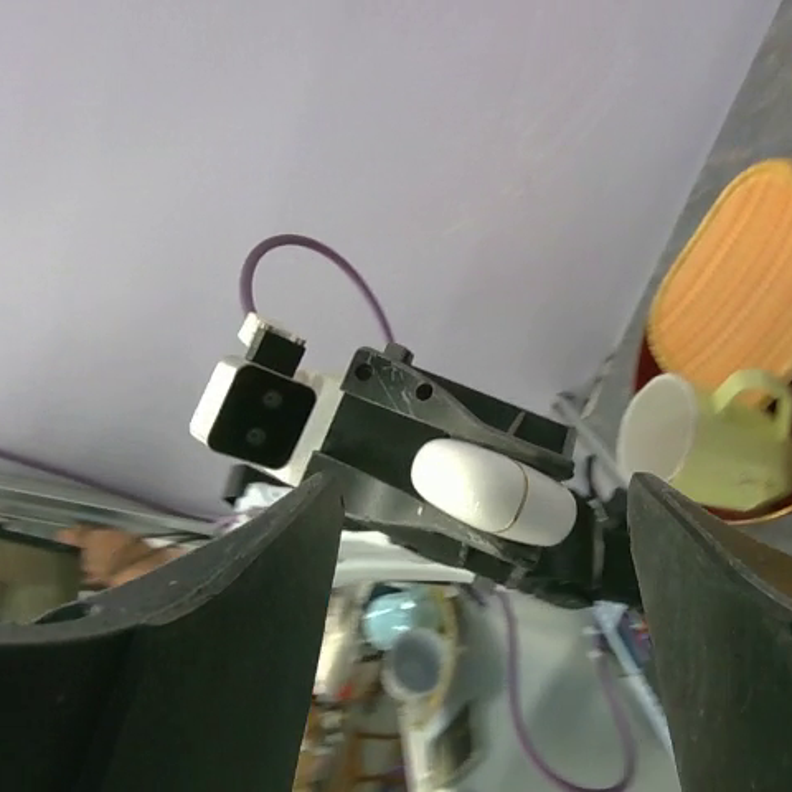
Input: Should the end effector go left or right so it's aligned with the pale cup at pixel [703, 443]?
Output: right
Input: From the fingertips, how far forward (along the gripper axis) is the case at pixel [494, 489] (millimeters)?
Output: about 18 mm
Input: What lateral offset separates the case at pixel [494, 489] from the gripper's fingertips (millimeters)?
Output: right 2 mm
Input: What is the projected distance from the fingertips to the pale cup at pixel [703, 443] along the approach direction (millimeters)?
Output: about 159 mm
